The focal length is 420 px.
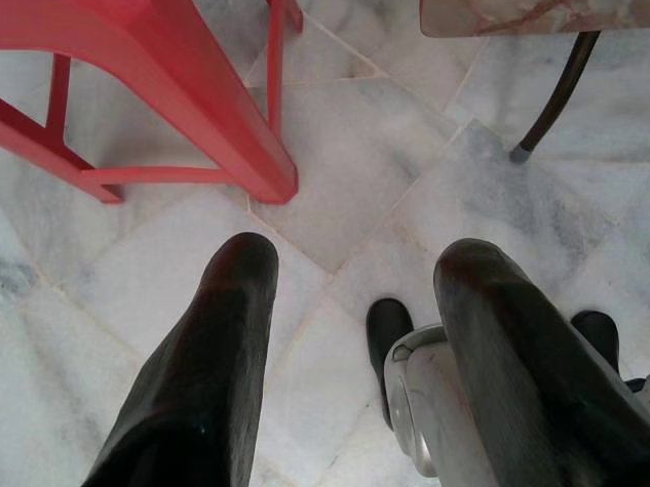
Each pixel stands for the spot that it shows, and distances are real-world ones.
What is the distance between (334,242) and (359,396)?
23.6cm

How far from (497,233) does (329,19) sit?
44.6 centimetres

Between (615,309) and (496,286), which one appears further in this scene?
(615,309)

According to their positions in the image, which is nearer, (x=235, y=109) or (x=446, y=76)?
(x=235, y=109)

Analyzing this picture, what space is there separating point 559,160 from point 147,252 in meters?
0.67

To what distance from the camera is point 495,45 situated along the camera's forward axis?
66.4 centimetres

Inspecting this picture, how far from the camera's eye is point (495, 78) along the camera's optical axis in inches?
25.96

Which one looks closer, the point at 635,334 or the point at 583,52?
the point at 583,52

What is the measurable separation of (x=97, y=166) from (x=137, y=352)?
314 millimetres

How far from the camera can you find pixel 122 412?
6.0 centimetres

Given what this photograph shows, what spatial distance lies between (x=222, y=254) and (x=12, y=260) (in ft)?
2.56

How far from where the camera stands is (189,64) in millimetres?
317

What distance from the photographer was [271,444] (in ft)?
2.06

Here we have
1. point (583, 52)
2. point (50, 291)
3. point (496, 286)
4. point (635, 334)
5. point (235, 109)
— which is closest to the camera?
point (496, 286)

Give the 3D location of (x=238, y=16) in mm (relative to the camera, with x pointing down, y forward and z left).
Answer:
(-385, 700, 147)

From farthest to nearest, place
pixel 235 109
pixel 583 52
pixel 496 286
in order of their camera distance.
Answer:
pixel 583 52
pixel 235 109
pixel 496 286

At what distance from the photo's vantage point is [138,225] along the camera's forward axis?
67.9 centimetres

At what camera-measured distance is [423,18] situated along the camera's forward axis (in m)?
0.38

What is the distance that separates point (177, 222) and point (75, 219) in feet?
0.58

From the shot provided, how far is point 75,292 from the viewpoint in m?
0.68

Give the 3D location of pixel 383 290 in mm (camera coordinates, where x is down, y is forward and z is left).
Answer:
(73, 638, -89)

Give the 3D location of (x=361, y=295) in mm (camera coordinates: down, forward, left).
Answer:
(81, 639, -56)

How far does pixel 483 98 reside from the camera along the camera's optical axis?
65.8 centimetres
